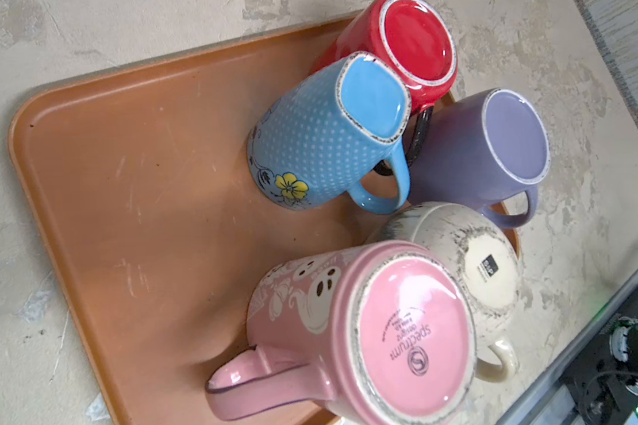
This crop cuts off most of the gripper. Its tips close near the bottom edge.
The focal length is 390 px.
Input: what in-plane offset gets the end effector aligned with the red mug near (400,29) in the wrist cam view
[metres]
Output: 0.104 meters to the right, 0.064 meters up
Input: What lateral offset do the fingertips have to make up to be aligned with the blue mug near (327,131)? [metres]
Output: 0.041 meters to the right
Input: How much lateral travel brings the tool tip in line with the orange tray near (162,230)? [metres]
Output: 0.065 meters to the left
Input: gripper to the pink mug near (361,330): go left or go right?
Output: Right
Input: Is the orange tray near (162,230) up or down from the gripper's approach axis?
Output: Down
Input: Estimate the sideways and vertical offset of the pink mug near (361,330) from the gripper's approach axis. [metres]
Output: 0.047 meters to the right, 0.041 meters down
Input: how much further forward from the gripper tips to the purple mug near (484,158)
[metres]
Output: 0.201 meters
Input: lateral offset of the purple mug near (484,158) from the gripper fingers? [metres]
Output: 0.167 meters to the right
